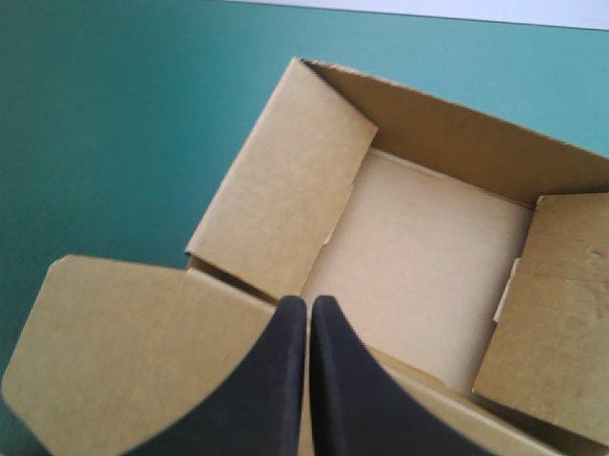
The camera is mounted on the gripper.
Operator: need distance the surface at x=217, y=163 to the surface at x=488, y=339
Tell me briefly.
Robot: Roughly 29.4 centimeters in a straight line.
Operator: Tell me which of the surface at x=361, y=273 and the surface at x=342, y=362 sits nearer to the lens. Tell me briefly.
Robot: The surface at x=342, y=362, it seems.
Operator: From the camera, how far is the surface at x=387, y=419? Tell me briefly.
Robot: 6.9 centimeters or so.
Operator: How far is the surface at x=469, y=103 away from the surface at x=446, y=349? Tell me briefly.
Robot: That's roughly 24.4 centimeters.
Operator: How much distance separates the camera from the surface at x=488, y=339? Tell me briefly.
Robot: Somewhere near 39.4 centimeters.
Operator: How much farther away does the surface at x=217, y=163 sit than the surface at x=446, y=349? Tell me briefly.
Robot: Close to 7.2 centimeters.
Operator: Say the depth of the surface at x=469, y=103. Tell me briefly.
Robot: Depth: 47.8 centimeters.
